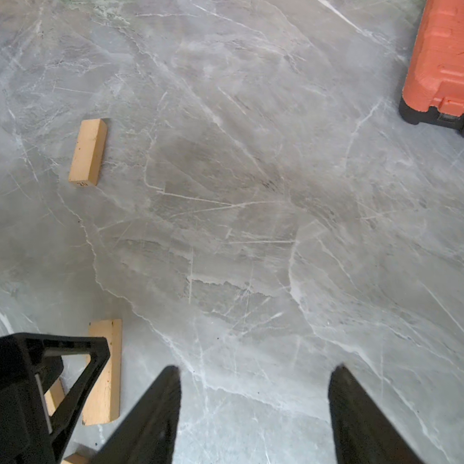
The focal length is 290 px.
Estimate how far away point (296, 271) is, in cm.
26.2
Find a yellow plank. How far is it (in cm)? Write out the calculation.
Location: (85, 167)
Opposite edges: (81, 185), (96, 119)
Apparent size = √((96 − 81)² + (185 − 119)²) = 68 px
Actual size ≈ 7.8 cm
Depth = focal length × actual size ÷ apparent size = 290 × 7.8 ÷ 68 = 33.3 cm
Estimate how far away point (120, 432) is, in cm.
6.7
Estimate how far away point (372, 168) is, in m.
0.285
